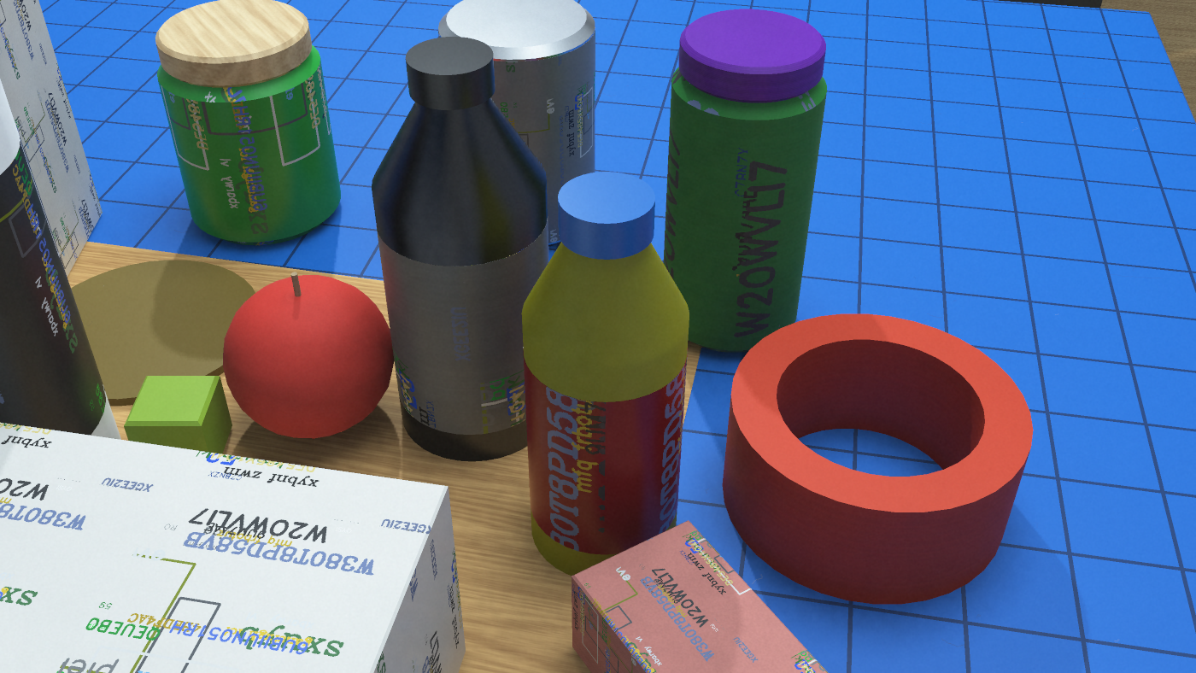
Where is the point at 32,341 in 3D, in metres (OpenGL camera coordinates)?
(-0.190, -0.002, -0.403)

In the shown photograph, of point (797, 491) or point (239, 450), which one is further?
point (239, 450)

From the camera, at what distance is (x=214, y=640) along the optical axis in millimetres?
319

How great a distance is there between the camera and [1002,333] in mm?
556

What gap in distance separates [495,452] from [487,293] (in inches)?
3.15

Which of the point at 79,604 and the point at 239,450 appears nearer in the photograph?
the point at 79,604

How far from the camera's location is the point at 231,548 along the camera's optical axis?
1.128ft

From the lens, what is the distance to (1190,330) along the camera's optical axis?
55.8 cm

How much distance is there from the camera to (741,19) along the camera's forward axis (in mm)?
489

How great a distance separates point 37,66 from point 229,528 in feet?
1.030

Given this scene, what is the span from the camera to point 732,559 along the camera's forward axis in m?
0.449

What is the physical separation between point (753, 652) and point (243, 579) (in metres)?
0.153

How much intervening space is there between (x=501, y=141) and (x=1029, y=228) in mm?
328

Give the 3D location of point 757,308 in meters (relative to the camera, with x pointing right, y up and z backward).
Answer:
(0.069, 0.012, -0.522)

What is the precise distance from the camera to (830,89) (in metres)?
0.746

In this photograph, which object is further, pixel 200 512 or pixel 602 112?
pixel 602 112

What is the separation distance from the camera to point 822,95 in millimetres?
478
